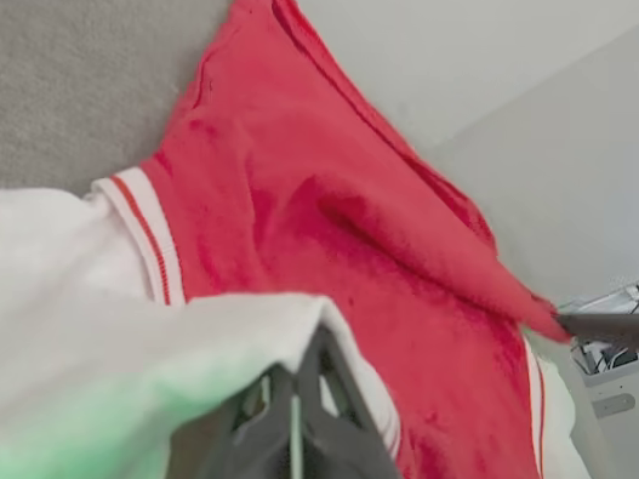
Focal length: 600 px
The distance between the camera and pixel <234, 112> comes out to 25.0 cm.
The range from the camera to pixel <519, 84> is 78.5 cm.
The depth at pixel <5, 143> is 16.3 cm.
In camera coordinates, pixel <512, 21> has a depth of 67.7 cm.
Of the pair pixel <318, 226> and pixel <73, 239>, the one farther out is pixel <318, 226>.
The distance from the camera to pixel <240, 273> is 20.6 cm.
